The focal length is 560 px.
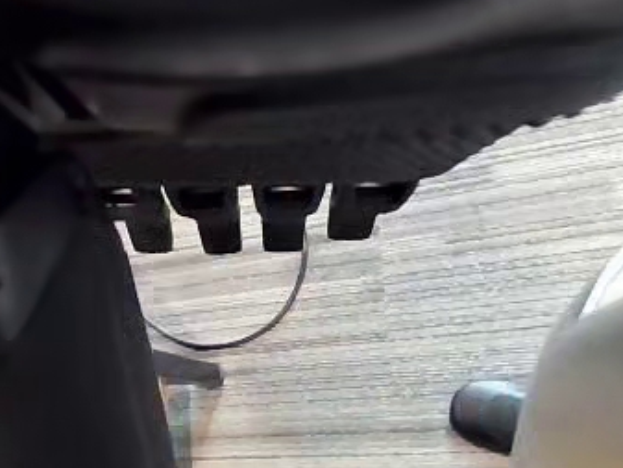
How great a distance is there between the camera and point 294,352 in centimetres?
61.0

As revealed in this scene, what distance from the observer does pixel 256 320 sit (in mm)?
628

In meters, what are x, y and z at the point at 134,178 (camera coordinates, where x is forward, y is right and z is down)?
(0.072, -0.023, -0.007)

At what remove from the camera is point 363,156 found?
0.072 m

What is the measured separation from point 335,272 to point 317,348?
0.086 meters

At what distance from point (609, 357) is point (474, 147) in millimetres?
109

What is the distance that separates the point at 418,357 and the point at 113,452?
556mm

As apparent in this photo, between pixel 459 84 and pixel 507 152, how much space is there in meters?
0.604

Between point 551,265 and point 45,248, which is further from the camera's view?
point 551,265

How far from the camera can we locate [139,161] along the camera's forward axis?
0.068 metres

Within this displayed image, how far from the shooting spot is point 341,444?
0.572 metres

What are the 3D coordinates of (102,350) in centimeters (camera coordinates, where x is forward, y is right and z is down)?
(5.5, -2.2, 1.2)

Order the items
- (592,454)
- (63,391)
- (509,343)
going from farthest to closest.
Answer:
(509,343)
(592,454)
(63,391)

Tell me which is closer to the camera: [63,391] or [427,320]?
[63,391]

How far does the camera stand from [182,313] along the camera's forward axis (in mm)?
647

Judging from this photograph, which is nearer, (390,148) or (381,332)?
(390,148)

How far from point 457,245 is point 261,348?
0.766ft

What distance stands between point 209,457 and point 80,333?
59.6 cm

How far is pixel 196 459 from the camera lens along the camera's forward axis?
23.32 inches

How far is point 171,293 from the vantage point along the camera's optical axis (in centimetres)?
65.7

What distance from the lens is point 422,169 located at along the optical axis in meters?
0.078

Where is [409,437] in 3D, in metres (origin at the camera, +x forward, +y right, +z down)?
(0.563, 0.100, 0.206)

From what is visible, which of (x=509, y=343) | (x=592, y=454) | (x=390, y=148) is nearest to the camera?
(x=390, y=148)
